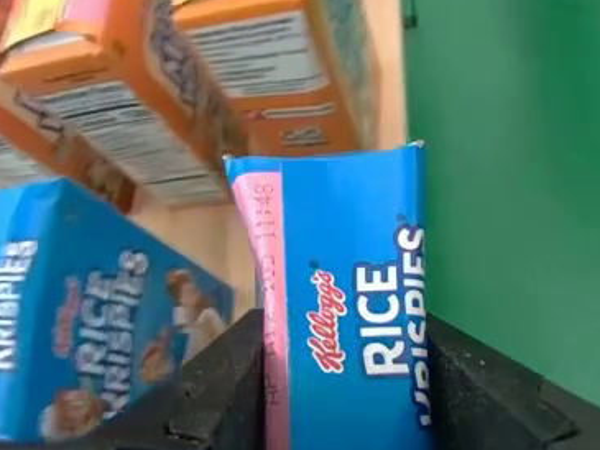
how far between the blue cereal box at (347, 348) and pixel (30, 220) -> 10.0 centimeters
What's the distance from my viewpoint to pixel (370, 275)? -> 8.7 centimeters
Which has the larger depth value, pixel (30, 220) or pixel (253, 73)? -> Pixel (253, 73)
